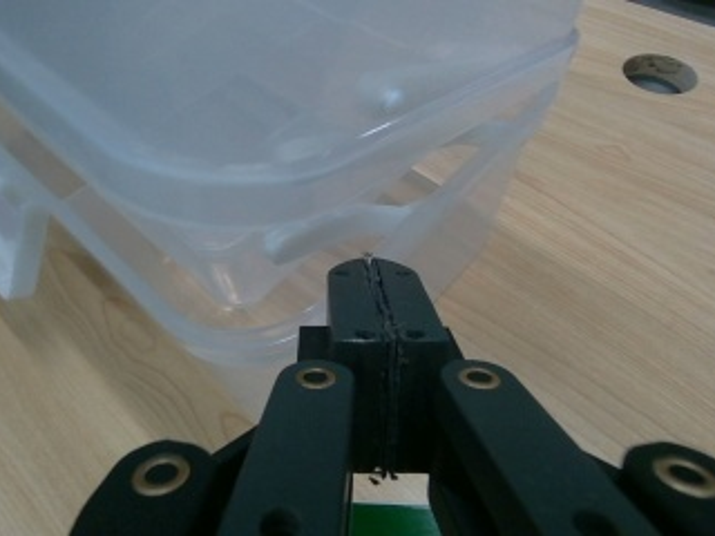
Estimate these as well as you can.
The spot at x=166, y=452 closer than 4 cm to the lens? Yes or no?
No
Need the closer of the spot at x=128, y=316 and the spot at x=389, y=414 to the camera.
The spot at x=389, y=414
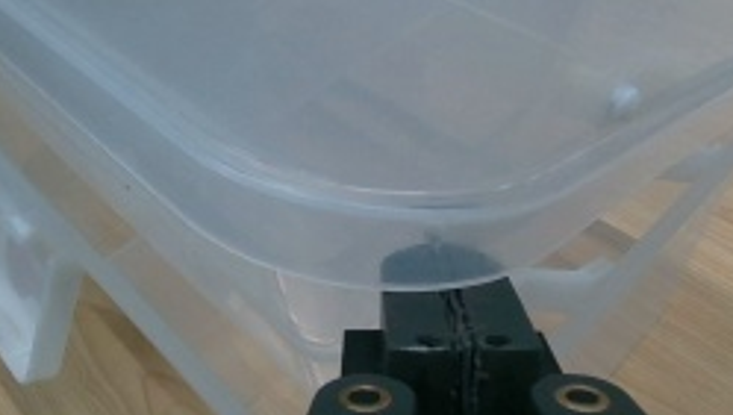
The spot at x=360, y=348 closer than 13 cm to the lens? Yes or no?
Yes
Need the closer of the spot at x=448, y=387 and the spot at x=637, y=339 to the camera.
The spot at x=448, y=387
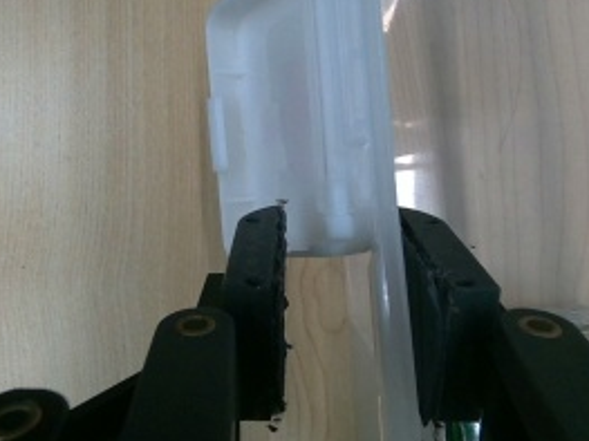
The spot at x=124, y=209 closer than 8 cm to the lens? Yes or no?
No
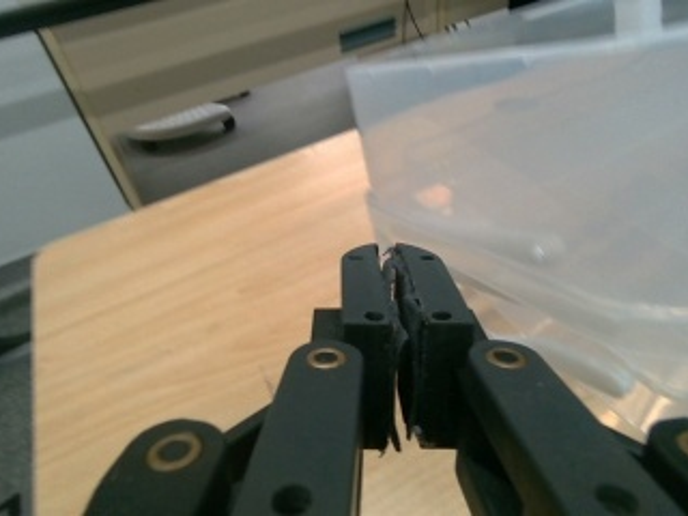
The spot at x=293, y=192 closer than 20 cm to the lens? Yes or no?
No
